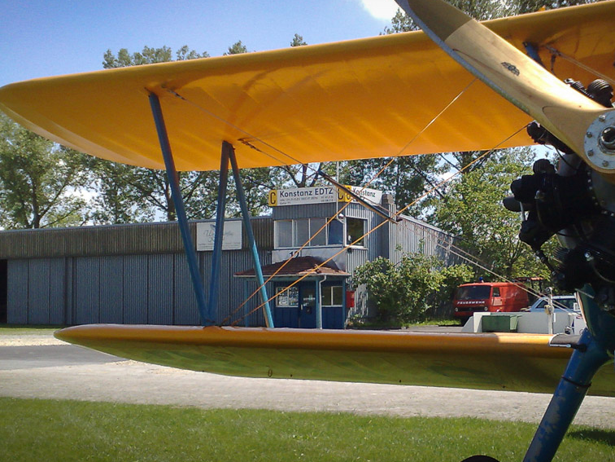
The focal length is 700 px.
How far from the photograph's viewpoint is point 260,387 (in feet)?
32.8

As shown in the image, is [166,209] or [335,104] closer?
[335,104]

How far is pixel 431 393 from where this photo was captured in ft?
29.9

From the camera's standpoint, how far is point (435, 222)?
27.2 metres

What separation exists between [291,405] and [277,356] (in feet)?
10.9

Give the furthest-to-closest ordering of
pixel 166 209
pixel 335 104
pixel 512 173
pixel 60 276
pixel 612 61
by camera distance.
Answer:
pixel 166 209
pixel 60 276
pixel 512 173
pixel 335 104
pixel 612 61

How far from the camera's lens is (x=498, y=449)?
17.0 feet

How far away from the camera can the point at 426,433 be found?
594cm

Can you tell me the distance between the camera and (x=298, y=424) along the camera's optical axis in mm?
6544

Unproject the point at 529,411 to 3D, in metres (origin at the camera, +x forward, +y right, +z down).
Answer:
(7.27, 2.35, 1.91)

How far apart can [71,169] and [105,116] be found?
42402mm

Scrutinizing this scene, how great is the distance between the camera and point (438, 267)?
24.6 meters

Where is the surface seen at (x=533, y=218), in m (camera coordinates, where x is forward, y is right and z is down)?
(2.41, 0.79, -0.04)

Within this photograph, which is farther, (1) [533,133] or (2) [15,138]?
(2) [15,138]

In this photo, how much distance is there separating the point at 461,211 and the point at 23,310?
21253mm

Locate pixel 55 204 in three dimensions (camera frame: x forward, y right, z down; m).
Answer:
(46.97, -16.22, -1.69)

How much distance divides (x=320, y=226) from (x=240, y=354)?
18.0 m

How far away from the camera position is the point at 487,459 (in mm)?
3367

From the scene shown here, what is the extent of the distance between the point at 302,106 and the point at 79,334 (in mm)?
2365

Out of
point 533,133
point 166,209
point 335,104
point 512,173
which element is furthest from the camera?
point 166,209

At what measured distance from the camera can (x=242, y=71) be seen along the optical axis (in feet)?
15.1

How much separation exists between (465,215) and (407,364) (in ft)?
53.5
